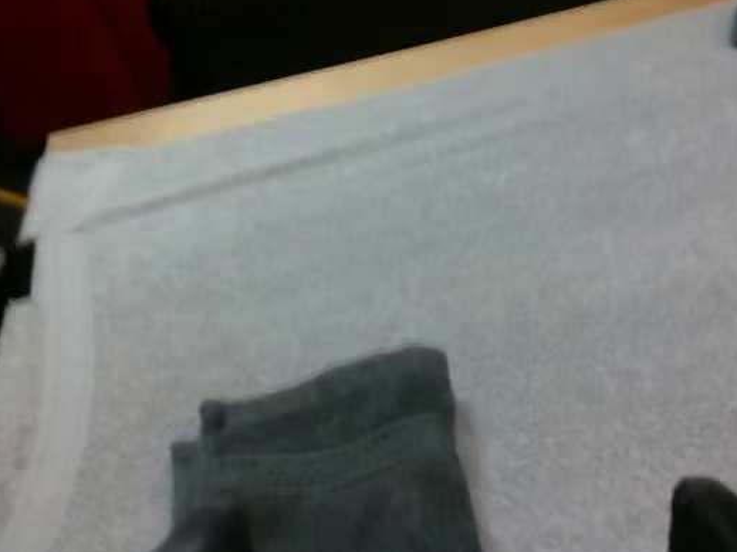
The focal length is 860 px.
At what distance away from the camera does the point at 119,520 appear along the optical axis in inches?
16.51

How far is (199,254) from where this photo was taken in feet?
1.850

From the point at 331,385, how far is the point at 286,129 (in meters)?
0.280

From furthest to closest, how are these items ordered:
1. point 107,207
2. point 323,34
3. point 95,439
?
1. point 323,34
2. point 107,207
3. point 95,439

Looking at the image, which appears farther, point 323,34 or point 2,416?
point 323,34

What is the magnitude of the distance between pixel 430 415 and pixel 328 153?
0.277 metres

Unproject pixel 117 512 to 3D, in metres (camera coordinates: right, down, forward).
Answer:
(-0.120, 0.114, 0.423)

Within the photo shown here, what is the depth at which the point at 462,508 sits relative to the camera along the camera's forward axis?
1.170 ft

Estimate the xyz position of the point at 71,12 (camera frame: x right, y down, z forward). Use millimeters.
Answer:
(-405, -362, 1229)

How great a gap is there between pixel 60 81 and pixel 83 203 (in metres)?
0.765

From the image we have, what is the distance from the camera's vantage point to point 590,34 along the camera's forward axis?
2.113ft

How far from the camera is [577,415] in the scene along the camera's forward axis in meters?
0.400

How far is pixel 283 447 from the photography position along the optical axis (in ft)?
1.281

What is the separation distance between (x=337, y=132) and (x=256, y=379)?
22.6cm

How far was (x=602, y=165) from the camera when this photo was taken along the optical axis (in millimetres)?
538

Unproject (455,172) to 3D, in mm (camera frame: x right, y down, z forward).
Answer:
(57, -69, 571)

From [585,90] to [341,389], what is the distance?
31.2 centimetres

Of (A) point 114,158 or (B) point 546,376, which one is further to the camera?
(A) point 114,158

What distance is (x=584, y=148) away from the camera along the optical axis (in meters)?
0.554

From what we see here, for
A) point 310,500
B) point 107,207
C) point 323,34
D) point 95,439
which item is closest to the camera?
point 310,500

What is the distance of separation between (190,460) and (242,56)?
87.9cm

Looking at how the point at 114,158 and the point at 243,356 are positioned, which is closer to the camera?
the point at 243,356

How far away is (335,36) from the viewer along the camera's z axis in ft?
3.854
